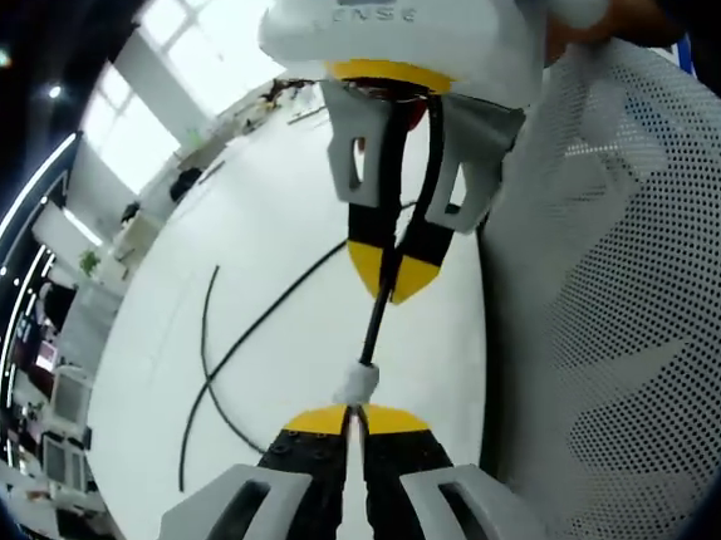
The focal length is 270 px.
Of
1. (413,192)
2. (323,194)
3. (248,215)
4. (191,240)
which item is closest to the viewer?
(413,192)

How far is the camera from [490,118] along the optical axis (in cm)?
7.8

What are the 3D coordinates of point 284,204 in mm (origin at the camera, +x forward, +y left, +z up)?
(495, 147, 130)

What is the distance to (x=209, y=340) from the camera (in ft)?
1.172

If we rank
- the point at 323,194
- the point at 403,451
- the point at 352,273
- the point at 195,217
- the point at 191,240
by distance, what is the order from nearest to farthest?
the point at 403,451, the point at 352,273, the point at 323,194, the point at 191,240, the point at 195,217

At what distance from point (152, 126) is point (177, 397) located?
319.4 cm

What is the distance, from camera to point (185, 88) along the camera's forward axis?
5.304 ft

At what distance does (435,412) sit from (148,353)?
585mm

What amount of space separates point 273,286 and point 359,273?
0.807 ft

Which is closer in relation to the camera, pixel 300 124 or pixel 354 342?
pixel 354 342

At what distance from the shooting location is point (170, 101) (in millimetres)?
1693

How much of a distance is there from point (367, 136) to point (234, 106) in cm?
255.3

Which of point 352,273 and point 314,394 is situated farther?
point 352,273

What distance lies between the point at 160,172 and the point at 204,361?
3.465m

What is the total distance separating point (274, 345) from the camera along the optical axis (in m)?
0.299

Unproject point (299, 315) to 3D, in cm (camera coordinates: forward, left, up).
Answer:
(31.0, 7.3, -5.5)

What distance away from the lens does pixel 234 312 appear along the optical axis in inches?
14.50

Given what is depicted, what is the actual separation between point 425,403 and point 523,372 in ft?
0.285

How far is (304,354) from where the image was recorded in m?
0.274

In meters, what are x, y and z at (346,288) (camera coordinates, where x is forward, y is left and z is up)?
(0.306, 0.017, -0.021)

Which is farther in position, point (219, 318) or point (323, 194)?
point (323, 194)

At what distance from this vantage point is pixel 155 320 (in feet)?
1.611

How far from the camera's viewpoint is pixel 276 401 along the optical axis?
0.829 feet
